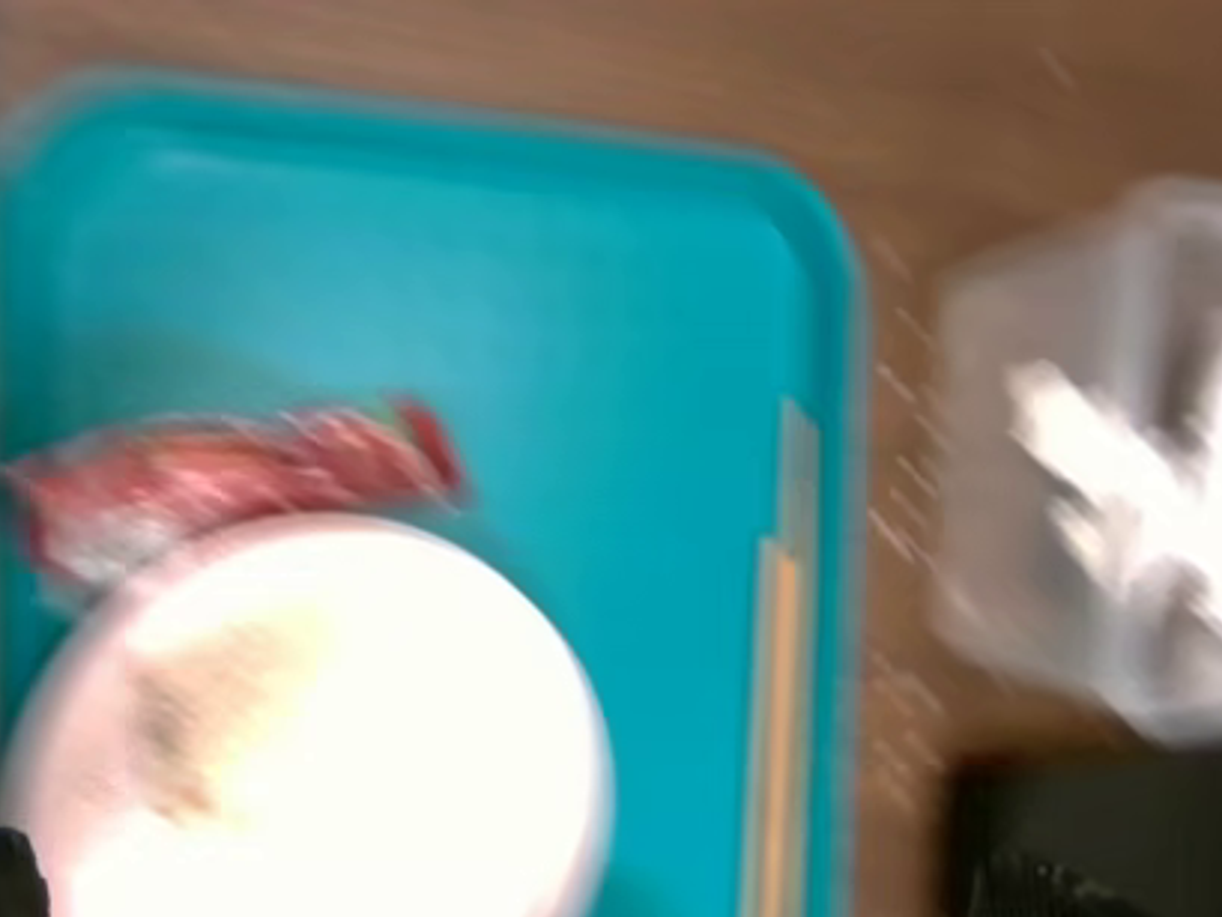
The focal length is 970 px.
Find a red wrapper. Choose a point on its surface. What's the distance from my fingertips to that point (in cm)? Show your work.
Where the fingertips would meet: at (501, 882), depth ≈ 9.5 cm
Red wrapper: at (138, 488), depth ≈ 28.0 cm
Ahead = object depth - fingertip depth = 28.0 - 9.5 = 18.5 cm
Right of the fingertips ≈ -10.7 cm
Down from the fingertips ≈ -4.8 cm
Total distance = sqrt(ahead^2 + right^2 + down^2) = sqrt(18.5^2 + (-10.7)^2 + (-4.8)^2) = 21.9 cm
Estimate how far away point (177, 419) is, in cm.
30.6
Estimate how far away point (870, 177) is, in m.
0.398
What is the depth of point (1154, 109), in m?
0.452
